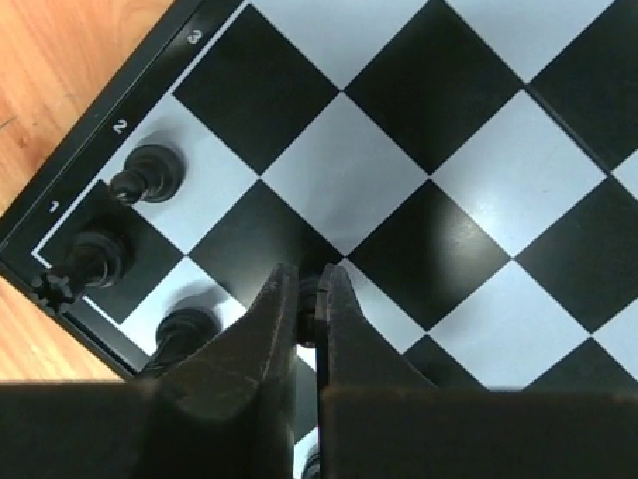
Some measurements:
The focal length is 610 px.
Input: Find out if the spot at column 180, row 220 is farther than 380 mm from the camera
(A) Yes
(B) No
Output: B
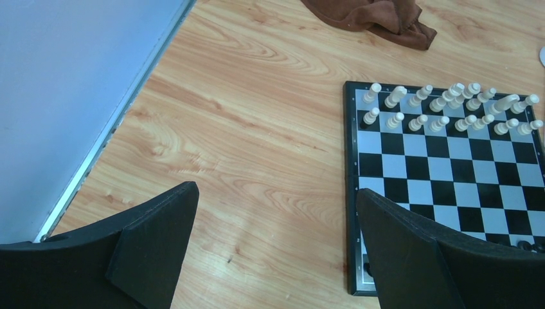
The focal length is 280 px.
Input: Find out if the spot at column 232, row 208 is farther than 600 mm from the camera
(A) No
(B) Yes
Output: A
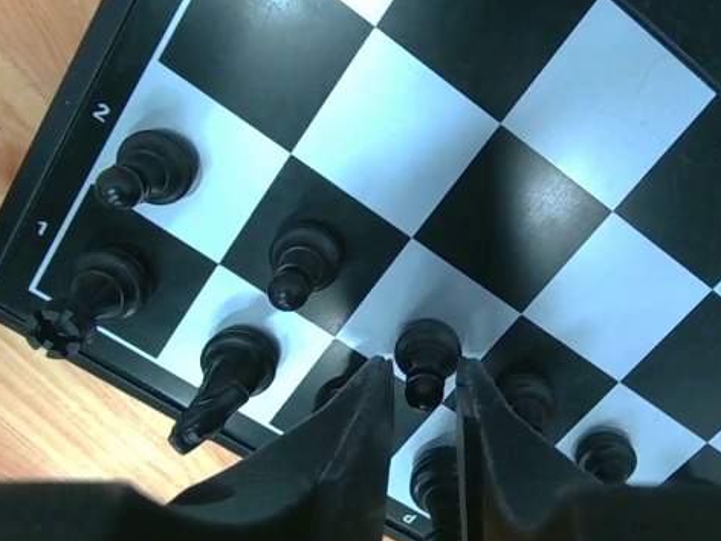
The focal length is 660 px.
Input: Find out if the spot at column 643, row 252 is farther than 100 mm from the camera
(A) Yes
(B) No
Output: A
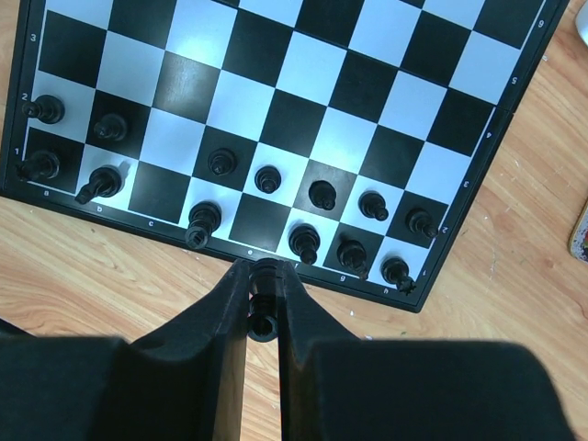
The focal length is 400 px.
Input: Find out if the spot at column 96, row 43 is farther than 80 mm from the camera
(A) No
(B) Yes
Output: B
